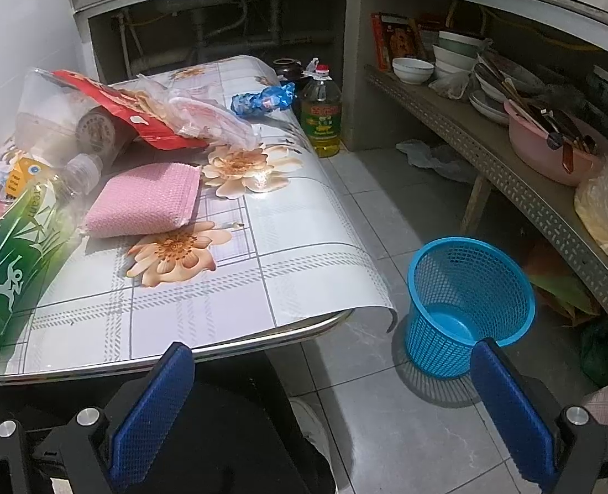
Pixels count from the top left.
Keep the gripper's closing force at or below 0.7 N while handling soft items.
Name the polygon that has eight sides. An octagon
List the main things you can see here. There is a table with a patterned cover, a pink pad, plastic packaging, bottles, a basket, and a shelf holding bowls and utensils.
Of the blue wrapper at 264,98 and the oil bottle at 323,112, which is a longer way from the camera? The oil bottle
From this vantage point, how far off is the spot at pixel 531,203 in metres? ~0.520 m
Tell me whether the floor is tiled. Yes, the floor is covered in grey tiles.
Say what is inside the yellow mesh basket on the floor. The basket is blue, and it looks empty.
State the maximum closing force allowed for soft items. The maximum closing force for soft items is 0.7 N.
